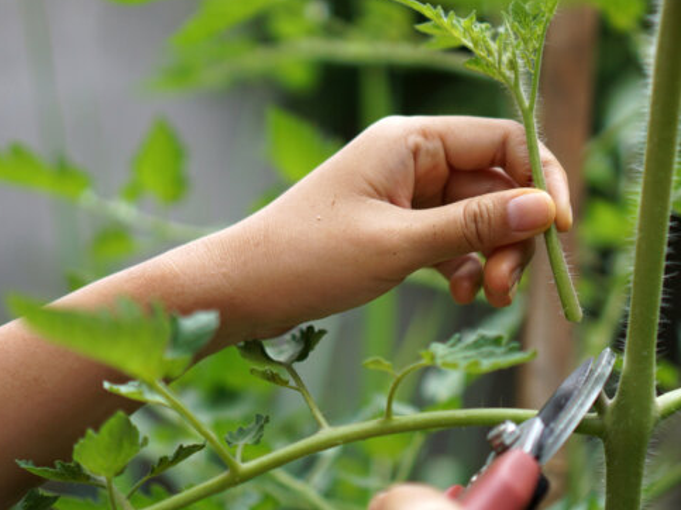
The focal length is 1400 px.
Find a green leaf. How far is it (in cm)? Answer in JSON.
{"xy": [106, 334], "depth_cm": 49.5}
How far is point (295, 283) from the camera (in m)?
0.665
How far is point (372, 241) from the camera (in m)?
0.661
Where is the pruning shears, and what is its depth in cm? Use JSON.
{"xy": [530, 451], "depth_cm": 59.5}
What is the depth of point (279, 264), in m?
0.662
